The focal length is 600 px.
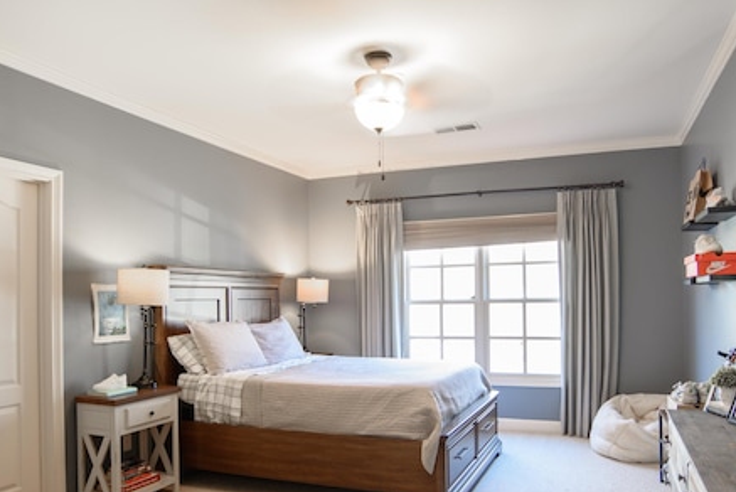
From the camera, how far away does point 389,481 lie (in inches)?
136

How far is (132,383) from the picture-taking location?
13.2 ft

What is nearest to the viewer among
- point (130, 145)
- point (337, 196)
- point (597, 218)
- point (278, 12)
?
point (278, 12)

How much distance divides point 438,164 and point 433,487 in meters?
3.35

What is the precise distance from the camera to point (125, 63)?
3609 millimetres

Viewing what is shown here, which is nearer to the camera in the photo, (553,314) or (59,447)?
(59,447)

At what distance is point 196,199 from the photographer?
4.82 meters

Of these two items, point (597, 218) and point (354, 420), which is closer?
point (354, 420)

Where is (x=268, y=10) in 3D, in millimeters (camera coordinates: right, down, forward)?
(-469, -1117, 2989)

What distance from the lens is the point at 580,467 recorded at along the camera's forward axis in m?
4.17

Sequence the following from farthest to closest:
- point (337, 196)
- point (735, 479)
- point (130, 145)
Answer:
point (337, 196)
point (130, 145)
point (735, 479)

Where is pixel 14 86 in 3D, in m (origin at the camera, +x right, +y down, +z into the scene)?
(-1.96, -0.88, 3.52)

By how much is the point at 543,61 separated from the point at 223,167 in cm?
281

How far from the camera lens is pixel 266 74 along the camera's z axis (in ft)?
12.3

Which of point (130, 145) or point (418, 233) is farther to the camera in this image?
point (418, 233)

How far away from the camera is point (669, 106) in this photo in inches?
166

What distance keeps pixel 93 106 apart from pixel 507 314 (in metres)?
3.80

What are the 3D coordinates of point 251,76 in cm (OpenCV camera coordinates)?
(-70, -102, 378)

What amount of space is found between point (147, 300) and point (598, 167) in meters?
3.89

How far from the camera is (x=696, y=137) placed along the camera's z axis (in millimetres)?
4287

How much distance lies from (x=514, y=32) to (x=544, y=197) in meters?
2.57

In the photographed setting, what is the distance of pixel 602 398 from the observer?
502cm

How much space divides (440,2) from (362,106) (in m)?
0.82
